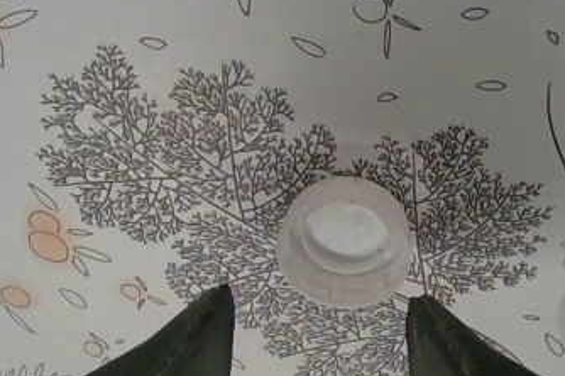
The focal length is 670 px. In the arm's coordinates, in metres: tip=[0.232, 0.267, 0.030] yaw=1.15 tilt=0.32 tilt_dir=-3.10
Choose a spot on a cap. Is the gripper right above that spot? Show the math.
Cap: at (344, 236)
Spot straight below the gripper: (328, 267)
Error right in the picture ≈ 0.004 m
Error up in the picture ≈ 0.008 m
Picture right, in the arm's axes = (cos(yaw), sin(yaw)) = (cos(1.15), sin(1.15)) = (0.408, 0.913)
Picture up, in the arm's axes = (-sin(yaw), cos(yaw)) = (-0.913, 0.408)
Move = error right · picture right + error up · picture up = 0.004 · (0.408, 0.913) + 0.008 · (-0.913, 0.408) = (-0.006, 0.007) m
New position = tip + move = (0.232, 0.267) + (-0.006, 0.007) = (0.226, 0.274) m
Length of the move = √((-0.006)² + 0.007²) = 0.009 m
Lined up (within 0.02 m)? 0.009 < 0.02, so yes
